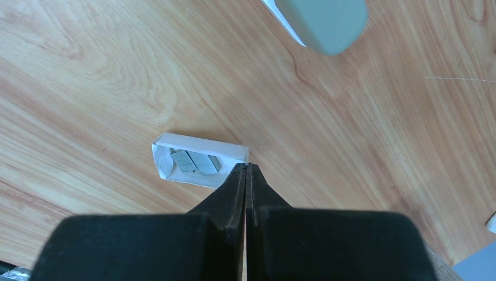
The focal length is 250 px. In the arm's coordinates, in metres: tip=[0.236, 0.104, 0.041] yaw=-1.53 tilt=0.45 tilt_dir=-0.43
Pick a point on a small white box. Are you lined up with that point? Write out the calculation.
Small white box: at (231, 153)
Going straight down, the gripper lands at: (228, 145)
Gap right in the picture ≈ -0.002 m
Gap up in the picture ≈ 0.007 m (measured parallel to the ground, though from here the point appears below the landing spot)
Picture right, in the arm's axes = (cos(yaw), sin(yaw)) = (cos(-1.53), sin(-1.53)) = (0.041, -0.999)
Picture up, in the arm's axes = (-sin(yaw), cos(yaw)) = (0.999, 0.041)
Move = gap right * picture right + gap up * picture up = -0.002 * (0.041, -0.999) + 0.007 * (0.999, 0.041) = (0.007, 0.002) m
New position = tip + move = (0.236, 0.104) + (0.007, 0.002) = (0.243, 0.106) m
Length of the move = sqrt(0.007^2 + 0.002^2) = 0.007 m
Lined up (within 0.02 m)? 0.007 < 0.02, so yes
